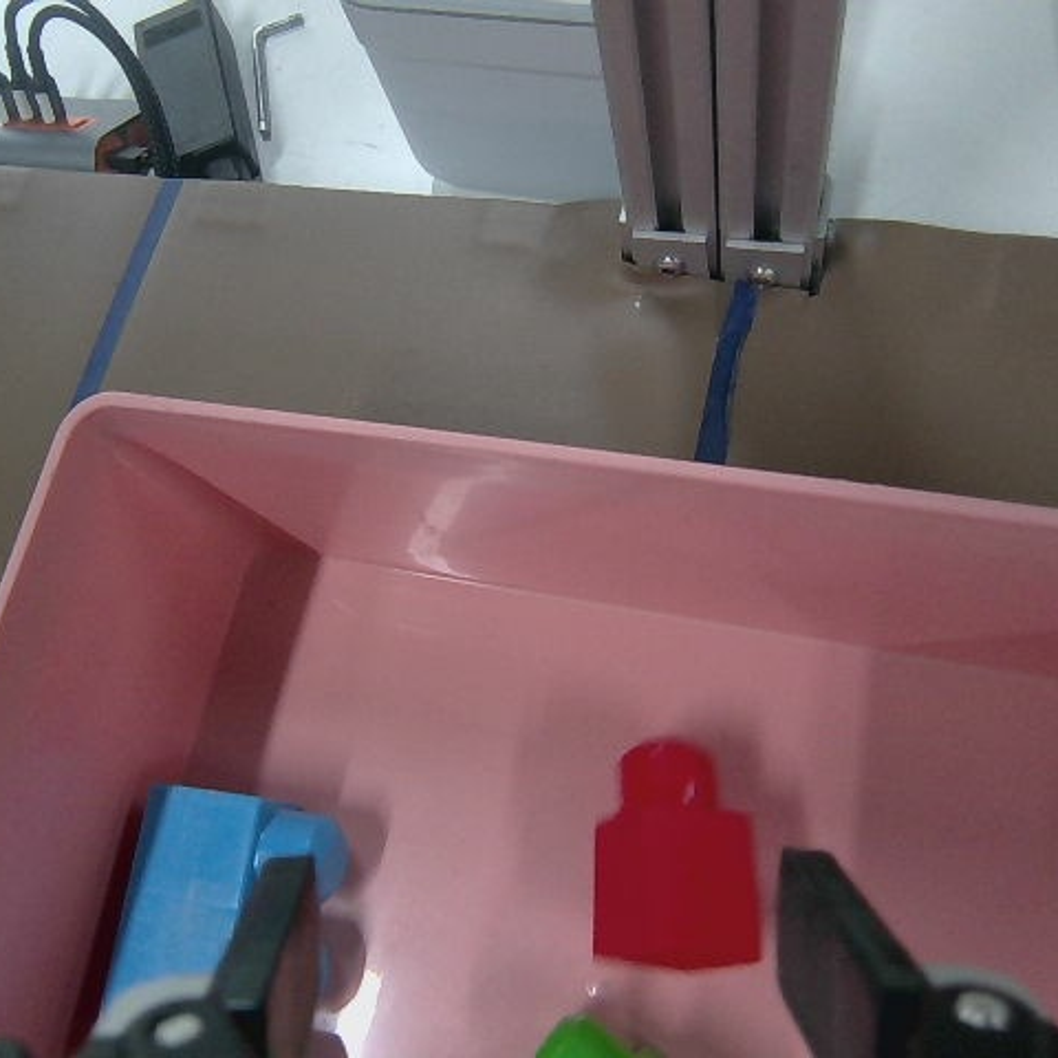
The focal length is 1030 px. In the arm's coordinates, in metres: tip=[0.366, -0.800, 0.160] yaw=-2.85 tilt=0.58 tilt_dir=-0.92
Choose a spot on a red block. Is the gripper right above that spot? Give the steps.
Red block: at (673, 843)
Where the gripper would land: (631, 935)
Error right in the picture: about 0.014 m
Error up in the picture: about 0.023 m
Picture right, in the arm's axes = (cos(yaw), sin(yaw)) = (cos(-2.85), sin(-2.85)) = (-0.958, -0.287)
Picture up, in the arm's axes = (-sin(yaw), cos(yaw)) = (0.287, -0.958)
Move = error right * picture right + error up * picture up = 0.014 * (-0.958, -0.287) + 0.023 * (0.287, -0.958) = (-0.007, -0.026) m
New position = tip + move = (0.366, -0.800) + (-0.007, -0.026) = (0.359, -0.826) m
Length of the move = sqrt((-0.007)^2 + (-0.026)^2) = 0.027 m
Lined up (within 0.02 m)? 0.027 >= 0.02, so no
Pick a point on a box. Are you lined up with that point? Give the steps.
Box: at (413, 633)
Where the gripper would land: (631, 935)
Error right in the picture: about -0.064 m
Error up in the picture: about 0.096 m
Picture right, in the arm's axes = (cos(yaw), sin(yaw)) = (cos(-2.85), sin(-2.85)) = (-0.958, -0.287)
Picture up, in the arm's axes = (-sin(yaw), cos(yaw)) = (0.287, -0.958)
Move = error right * picture right + error up * picture up = -0.064 * (-0.958, -0.287) + 0.096 * (0.287, -0.958) = (0.089, -0.074) m
New position = tip + move = (0.366, -0.800) + (0.089, -0.074) = (0.455, -0.874) m
Length of the move = sqrt(0.089^2 + (-0.074)^2) = 0.116 m
Lined up (within 0.02 m)? 0.116 >= 0.02, so no
